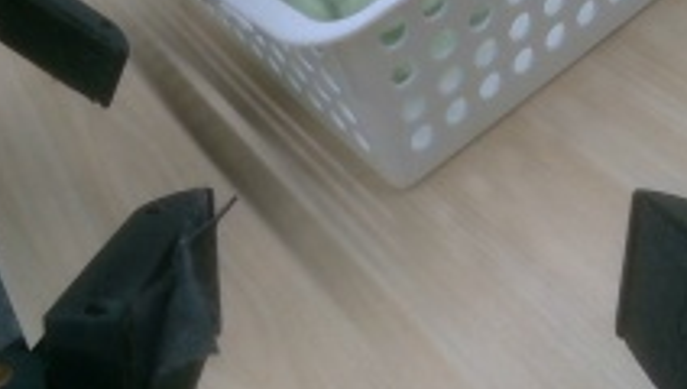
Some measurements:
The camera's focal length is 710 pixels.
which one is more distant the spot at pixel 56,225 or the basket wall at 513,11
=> the spot at pixel 56,225
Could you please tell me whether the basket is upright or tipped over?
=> The basket is upright.
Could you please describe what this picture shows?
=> A white plastic basket with round holes, holding something pale green, sits on a light wood-grain surface, with dark gripper parts in the foreground.
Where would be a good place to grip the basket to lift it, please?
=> By its top rim.
